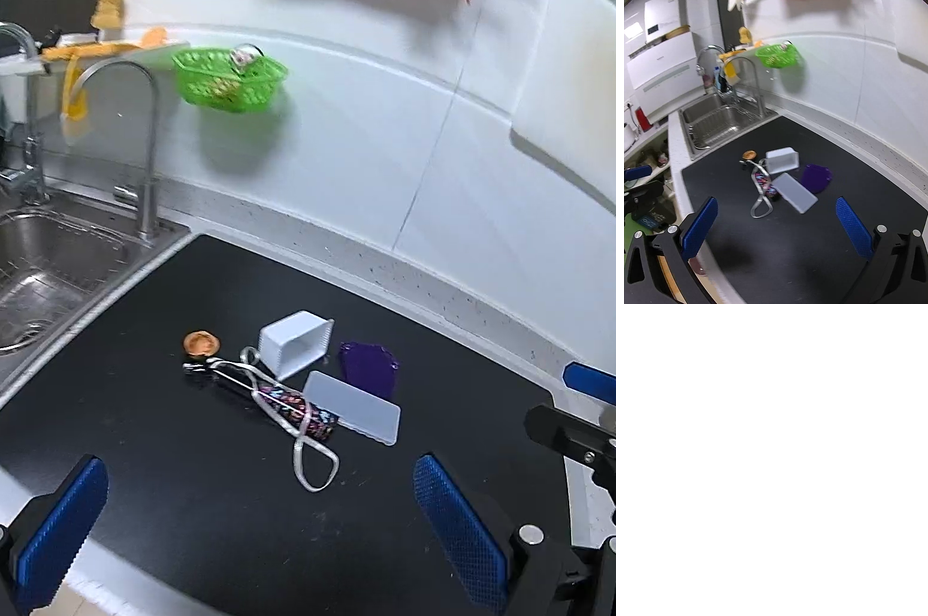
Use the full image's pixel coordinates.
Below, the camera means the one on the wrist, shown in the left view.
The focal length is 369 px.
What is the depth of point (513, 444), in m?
0.381
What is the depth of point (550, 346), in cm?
47.8
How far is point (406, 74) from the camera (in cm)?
34.9
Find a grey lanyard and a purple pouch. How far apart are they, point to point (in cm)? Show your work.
Grey lanyard: pixel (300, 427), depth ≈ 33.7 cm
Purple pouch: pixel (367, 369), depth ≈ 41.0 cm
Offset in the image plane ≈ 9.9 cm
Depth offset = 41.0 - 33.7 = 7.3 cm
Straight-line distance = √(offset in the image plane² + depth offset²) = √(9.9² + 7.3²) = 12.3 cm
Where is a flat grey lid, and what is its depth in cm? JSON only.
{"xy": [352, 406], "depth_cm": 36.8}
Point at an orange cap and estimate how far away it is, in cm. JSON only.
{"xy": [201, 343], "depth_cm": 38.3}
